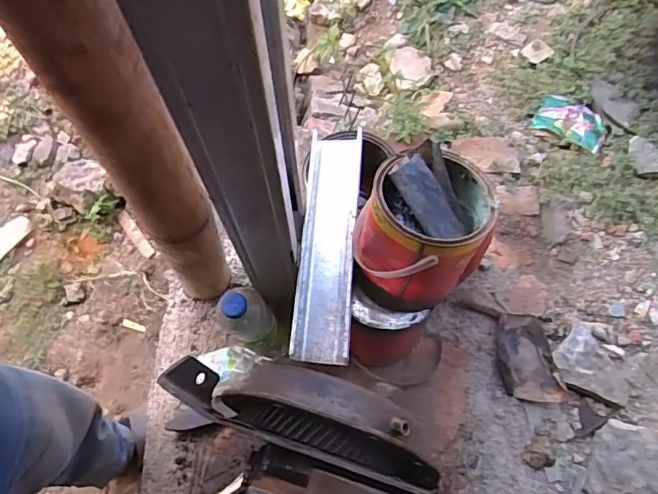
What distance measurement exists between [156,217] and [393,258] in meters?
0.28

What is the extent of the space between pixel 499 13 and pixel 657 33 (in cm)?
35.6

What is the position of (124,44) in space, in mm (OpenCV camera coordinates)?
(-144, -142, 363)

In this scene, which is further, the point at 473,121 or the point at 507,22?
the point at 507,22

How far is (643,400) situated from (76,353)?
4.011 feet

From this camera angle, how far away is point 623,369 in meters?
0.88

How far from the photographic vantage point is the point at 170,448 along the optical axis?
829 millimetres

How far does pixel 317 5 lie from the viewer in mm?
1414

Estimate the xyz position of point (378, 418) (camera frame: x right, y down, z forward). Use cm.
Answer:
(4.6, 15.9, 48.2)

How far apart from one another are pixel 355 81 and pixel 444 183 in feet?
2.32

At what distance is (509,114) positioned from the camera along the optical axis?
113.1 cm

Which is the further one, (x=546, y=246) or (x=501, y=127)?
(x=501, y=127)

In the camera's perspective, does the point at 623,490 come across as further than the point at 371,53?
No

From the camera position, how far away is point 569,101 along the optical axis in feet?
3.65

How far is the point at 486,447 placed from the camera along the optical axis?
81.8cm

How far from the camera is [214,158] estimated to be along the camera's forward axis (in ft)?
1.46

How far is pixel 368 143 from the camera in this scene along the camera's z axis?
83.9 cm

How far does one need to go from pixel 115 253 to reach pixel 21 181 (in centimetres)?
38.5

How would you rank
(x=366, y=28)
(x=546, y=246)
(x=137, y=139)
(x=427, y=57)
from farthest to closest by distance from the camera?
1. (x=366, y=28)
2. (x=427, y=57)
3. (x=546, y=246)
4. (x=137, y=139)

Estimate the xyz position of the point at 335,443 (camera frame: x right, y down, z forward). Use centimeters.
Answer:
(0.6, 17.9, 47.1)

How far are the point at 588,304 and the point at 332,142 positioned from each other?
1.793ft

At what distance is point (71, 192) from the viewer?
1338mm

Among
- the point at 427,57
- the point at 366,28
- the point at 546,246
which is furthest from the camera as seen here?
the point at 366,28
